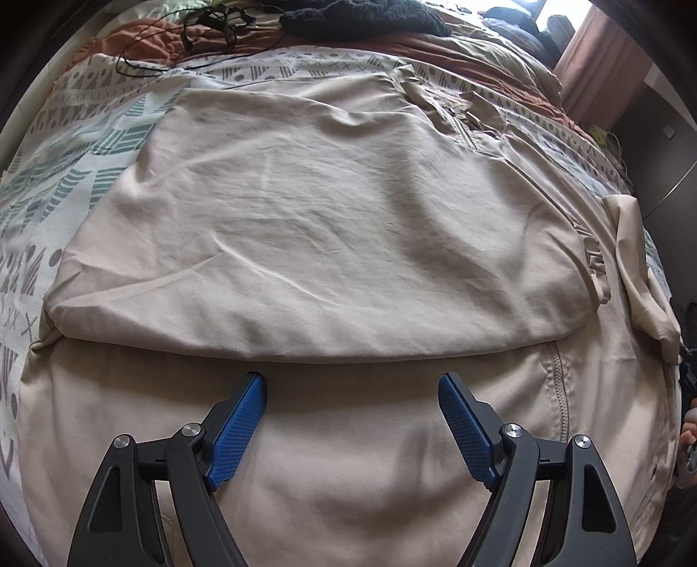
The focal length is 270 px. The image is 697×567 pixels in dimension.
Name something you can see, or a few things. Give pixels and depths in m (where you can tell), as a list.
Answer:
- large beige garment [312, 226]: 0.155 m
- pink curtain [601, 57]
- patterned bedspread [78, 174]

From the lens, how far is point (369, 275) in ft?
0.48

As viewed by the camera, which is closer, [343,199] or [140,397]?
[140,397]

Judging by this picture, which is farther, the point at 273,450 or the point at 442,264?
the point at 442,264

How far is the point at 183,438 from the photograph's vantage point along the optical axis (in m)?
0.06

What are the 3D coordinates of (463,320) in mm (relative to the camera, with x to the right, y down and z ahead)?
(62, 9, 136)

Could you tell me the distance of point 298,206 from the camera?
160 millimetres

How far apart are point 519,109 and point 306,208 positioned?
1.887 feet

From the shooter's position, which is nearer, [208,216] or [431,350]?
[431,350]

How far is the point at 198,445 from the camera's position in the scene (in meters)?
0.06

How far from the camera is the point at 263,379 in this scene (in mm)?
107

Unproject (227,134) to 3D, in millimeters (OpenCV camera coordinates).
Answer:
(-106, -146, 182)

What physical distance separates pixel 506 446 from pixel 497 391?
2.53 inches

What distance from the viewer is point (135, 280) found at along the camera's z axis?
11.0 cm

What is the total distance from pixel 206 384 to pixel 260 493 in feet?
0.17

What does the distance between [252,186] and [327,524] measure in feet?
0.65

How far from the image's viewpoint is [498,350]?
5.12 inches

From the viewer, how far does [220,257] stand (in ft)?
0.44
